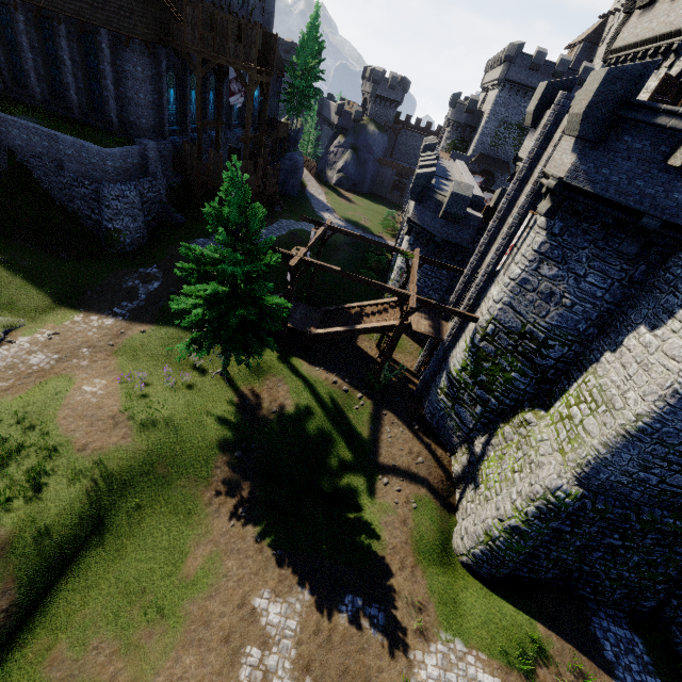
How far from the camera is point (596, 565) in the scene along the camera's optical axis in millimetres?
13227

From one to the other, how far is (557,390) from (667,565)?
277 inches

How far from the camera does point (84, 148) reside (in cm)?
2177

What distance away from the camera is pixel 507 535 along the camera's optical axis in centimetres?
1312

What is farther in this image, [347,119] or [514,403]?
[347,119]

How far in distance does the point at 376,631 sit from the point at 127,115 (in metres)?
33.7

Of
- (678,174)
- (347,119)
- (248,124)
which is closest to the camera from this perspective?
(678,174)

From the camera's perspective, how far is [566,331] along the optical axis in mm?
13656

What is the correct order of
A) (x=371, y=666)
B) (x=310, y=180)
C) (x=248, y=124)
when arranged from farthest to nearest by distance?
(x=310, y=180)
(x=248, y=124)
(x=371, y=666)

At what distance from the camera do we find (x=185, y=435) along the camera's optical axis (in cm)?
1557

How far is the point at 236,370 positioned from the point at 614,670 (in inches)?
795

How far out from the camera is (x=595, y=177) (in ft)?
37.7

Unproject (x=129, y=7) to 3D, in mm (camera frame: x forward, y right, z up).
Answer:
(21281, -13201, 20782)

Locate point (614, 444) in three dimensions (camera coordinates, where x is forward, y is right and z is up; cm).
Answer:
(1116, 895, -340)

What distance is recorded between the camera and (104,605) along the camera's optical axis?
36.8 ft

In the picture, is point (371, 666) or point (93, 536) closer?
point (371, 666)

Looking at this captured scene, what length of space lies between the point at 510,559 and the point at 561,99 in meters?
19.4

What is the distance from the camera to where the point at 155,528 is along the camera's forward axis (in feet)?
43.3

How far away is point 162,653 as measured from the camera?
10.6 metres

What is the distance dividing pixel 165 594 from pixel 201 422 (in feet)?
21.9

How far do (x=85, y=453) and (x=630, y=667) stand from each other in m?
22.3

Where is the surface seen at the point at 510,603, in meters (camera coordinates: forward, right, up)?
(13.51, 6.73, -10.41)

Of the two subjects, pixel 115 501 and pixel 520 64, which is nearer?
pixel 115 501
